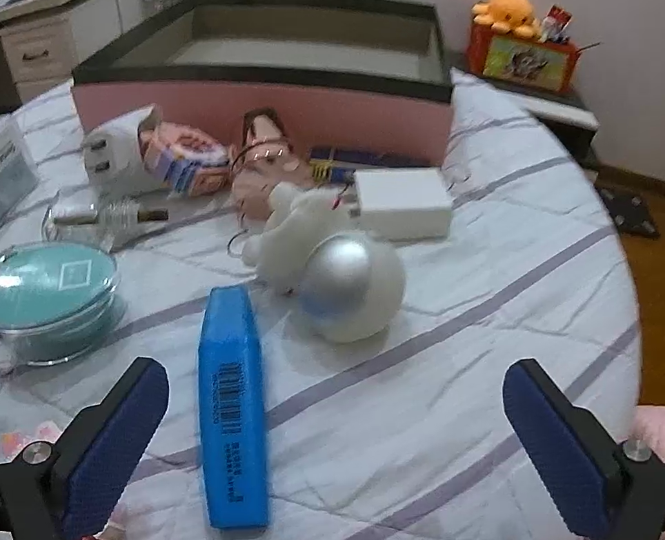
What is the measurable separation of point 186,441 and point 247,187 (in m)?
0.131

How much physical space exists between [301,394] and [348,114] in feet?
0.562

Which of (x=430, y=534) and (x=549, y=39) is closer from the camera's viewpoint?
(x=430, y=534)

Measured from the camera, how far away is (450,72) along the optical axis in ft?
0.814

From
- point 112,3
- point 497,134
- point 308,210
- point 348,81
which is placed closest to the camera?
point 308,210

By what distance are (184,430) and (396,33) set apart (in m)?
0.425

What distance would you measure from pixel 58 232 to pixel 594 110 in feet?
5.532

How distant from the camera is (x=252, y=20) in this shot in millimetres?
415

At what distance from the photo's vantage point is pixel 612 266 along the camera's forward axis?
0.703 ft

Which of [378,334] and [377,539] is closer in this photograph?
[377,539]

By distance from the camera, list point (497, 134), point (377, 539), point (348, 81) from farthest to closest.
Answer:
1. point (497, 134)
2. point (348, 81)
3. point (377, 539)

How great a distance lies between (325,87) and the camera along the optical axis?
242 mm

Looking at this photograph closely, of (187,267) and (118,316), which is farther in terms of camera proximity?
(187,267)

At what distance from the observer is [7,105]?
5.551ft

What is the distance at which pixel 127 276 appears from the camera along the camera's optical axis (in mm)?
201

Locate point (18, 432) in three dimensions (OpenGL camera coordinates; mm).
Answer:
(-137, -73, -139)

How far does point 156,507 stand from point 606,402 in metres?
0.193

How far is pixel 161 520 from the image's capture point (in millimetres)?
125

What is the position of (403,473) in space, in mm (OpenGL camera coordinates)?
(26, -75, -142)

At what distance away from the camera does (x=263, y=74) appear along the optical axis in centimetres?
24.1

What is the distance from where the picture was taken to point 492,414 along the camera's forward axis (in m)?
0.157

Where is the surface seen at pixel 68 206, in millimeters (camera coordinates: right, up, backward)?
(-169, 38, -233)

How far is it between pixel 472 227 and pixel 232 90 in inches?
6.73
